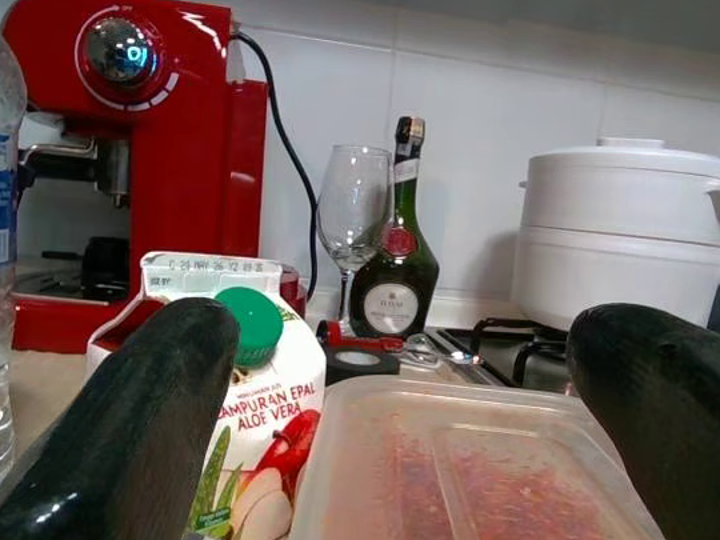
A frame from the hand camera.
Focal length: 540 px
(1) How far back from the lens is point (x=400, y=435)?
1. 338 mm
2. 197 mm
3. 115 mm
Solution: 2.
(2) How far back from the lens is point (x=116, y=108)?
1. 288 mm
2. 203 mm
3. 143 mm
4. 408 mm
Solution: 4.
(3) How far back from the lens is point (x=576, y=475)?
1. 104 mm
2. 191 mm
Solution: 2.
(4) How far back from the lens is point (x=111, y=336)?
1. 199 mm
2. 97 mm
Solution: 1.
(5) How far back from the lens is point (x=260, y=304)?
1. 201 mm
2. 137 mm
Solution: 1.
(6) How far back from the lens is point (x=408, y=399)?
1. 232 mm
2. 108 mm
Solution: 1.
